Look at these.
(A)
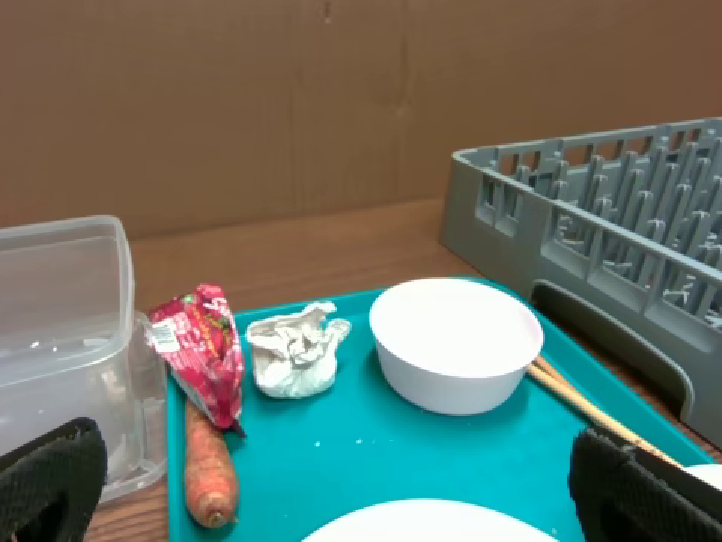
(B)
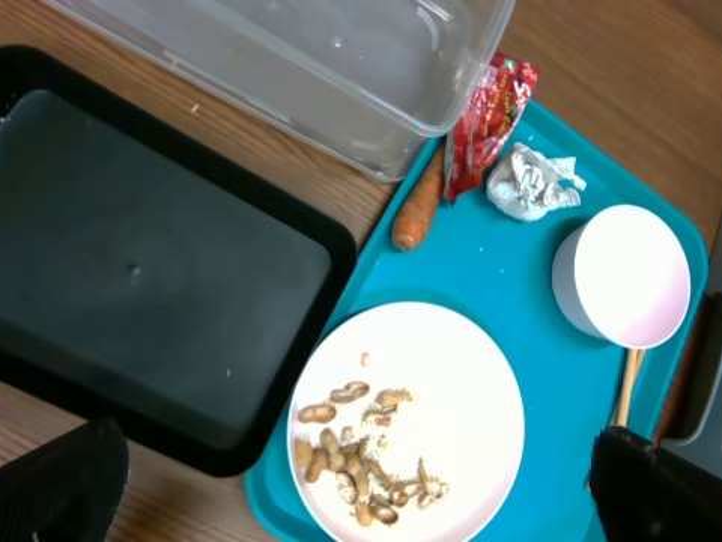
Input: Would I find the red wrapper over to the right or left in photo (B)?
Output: right
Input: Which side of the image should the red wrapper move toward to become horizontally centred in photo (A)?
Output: right
